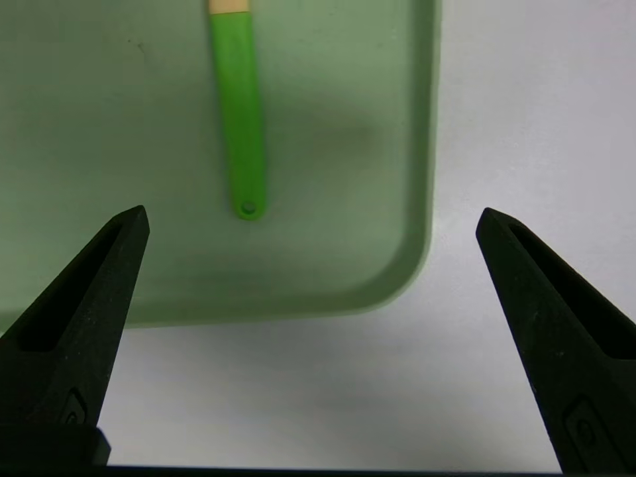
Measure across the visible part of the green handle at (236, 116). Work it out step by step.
Actual size ~ 1.5 cm
Endpoints: (221, 118), (261, 114)
Size in the image = sqrt((261 - 221)**2 + (118 - 114)**2) = 40 px
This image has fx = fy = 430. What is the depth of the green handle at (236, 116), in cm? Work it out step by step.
Distance from the camera = focal length * actual size / size in the image = 430 * 1.5 / 40 = 16.1 cm
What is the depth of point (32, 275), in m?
0.198
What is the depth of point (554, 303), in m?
0.083
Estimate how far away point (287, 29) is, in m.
0.161
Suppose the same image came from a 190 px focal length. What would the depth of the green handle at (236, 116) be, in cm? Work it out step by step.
Distance from the camera = focal length * actual size / size in the image = 190 * 1.5 / 40 = 7.1 cm
